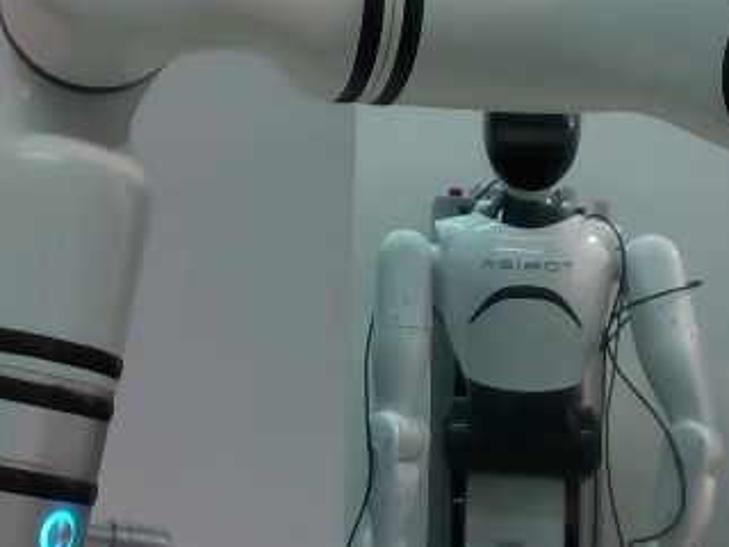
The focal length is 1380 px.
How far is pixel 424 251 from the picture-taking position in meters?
2.475

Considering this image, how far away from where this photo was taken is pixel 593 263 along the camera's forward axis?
2.404 meters

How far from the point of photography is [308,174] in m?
0.837

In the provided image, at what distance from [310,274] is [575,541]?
1.862 m

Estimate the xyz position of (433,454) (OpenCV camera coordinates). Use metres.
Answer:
(0.129, 0.341, 2.658)

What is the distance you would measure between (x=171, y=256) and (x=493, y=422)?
168.6 cm

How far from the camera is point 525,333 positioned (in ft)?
7.866

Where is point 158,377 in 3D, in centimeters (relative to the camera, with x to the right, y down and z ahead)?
(-12.4, 6.3, 83.1)

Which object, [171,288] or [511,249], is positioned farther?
[511,249]

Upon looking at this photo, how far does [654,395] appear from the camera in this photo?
2414 millimetres

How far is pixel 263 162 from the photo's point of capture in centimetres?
83.8

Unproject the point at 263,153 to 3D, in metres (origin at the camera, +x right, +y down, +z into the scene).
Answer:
(-0.061, -0.073, 0.839)

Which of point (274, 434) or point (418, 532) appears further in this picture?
point (418, 532)

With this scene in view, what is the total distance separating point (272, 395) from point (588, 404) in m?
1.710

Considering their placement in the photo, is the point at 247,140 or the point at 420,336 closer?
the point at 247,140

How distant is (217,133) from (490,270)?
1587 mm

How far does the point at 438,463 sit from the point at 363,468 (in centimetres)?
19.0

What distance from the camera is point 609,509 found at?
2589 millimetres

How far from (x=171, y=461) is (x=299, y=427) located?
79mm

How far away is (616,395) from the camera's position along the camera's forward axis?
8.283 ft

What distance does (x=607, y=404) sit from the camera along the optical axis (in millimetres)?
2539
